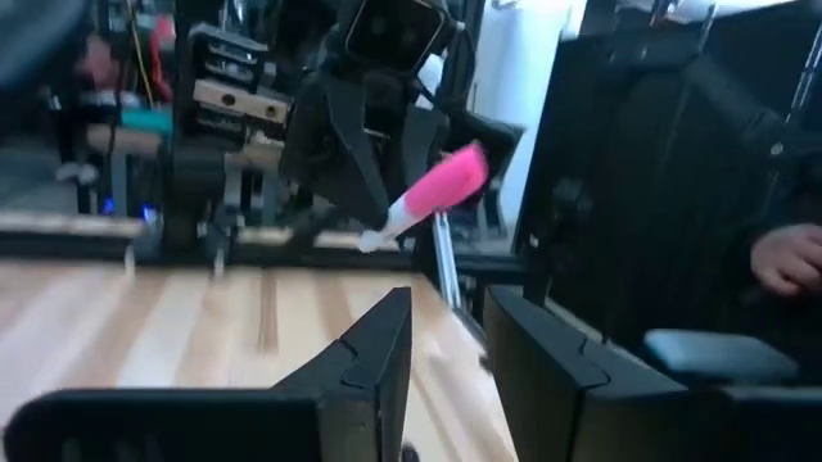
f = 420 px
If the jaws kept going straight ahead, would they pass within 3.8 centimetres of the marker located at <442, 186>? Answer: yes
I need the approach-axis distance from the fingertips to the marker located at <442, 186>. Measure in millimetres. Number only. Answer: 48
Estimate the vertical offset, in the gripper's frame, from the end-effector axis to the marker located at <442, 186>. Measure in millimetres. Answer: 21 up
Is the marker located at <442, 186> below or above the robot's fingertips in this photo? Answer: above
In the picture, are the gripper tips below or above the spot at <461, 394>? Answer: above
